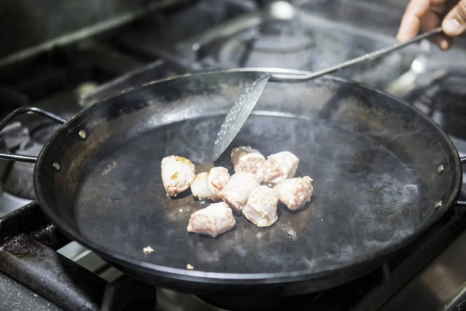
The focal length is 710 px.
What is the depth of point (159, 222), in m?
0.676
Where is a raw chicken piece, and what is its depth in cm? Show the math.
Pixel: (212, 220)
Endpoints: (188, 226), (232, 215)
Size in the image = sqrt((232 - 188)^2 + (226 - 215)^2) = 45 px
Physical size: about 4.2 cm
Depth = focal length * physical size / size in the image = 710 * 4.2 / 45 = 66.3 cm
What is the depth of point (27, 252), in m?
0.671
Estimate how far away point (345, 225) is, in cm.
66.7
